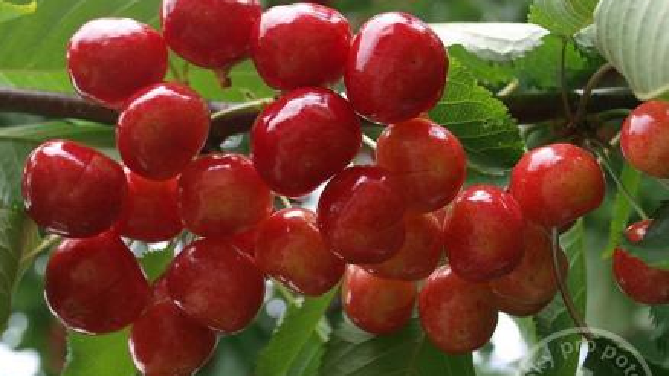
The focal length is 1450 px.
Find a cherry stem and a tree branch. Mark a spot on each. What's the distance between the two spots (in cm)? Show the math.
Cherry stem: at (565, 289), depth: about 28.9 cm
Tree branch: at (220, 123), depth: about 31.1 cm
Difference in the image plane: about 7.8 cm
Depth difference = 31.1 - 28.9 = 2.2 cm
Total distance = sqrt(difference in the image plane^2 + depth difference^2) = sqrt(7.8^2 + 2.2^2) = 8.1 cm
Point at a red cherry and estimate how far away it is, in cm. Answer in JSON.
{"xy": [304, 139], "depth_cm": 26.6}
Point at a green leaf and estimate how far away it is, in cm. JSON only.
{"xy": [16, 149], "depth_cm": 35.3}
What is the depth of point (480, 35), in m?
0.33
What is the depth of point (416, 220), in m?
0.28
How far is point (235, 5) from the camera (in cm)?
28.4
